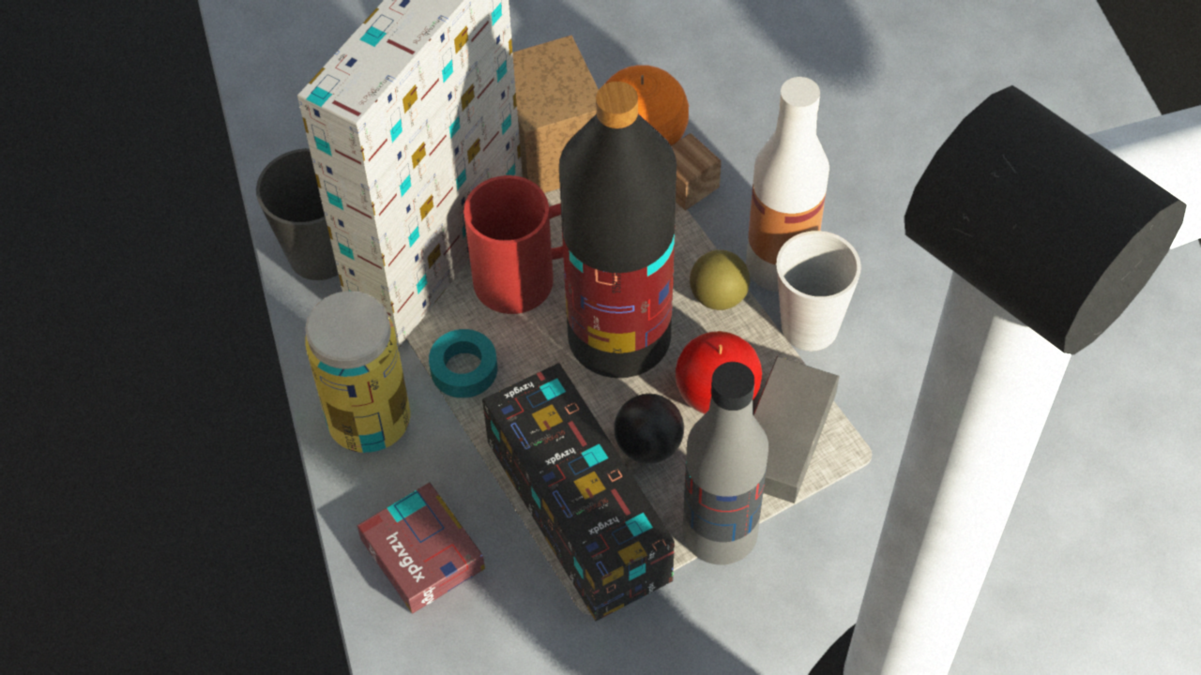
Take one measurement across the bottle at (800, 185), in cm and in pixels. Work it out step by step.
Actual span ≈ 5.9 cm
Edge pixels: (753, 180), (826, 189)
Span in the image = √((826 − 753)² + (189 − 180)²) = 74 px
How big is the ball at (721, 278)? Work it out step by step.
Actual span ≈ 5.0 cm
Edge pixels: (692, 293), (746, 266)
Span in the image = √((746 − 692)² + (293 − 266)²) = 60 px
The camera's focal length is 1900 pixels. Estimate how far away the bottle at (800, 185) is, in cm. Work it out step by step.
Distance = focal length × actual span ÷ span in the image = 1900 × 5.9 ÷ 74 = 151.5 cm
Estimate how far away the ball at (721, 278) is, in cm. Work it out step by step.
Distance = focal length × actual span ÷ span in the image = 1900 × 5.0 ÷ 60 = 158.3 cm
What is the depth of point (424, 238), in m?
1.546
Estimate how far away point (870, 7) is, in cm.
180.6
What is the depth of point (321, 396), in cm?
149.7
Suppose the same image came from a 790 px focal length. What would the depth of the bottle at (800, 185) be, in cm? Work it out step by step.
Distance = focal length × actual span ÷ span in the image = 790 × 5.9 ÷ 74 = 63.0 cm
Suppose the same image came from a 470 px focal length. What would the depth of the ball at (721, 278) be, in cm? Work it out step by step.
Distance = focal length × actual span ÷ span in the image = 470 × 5.0 ÷ 60 = 39.2 cm
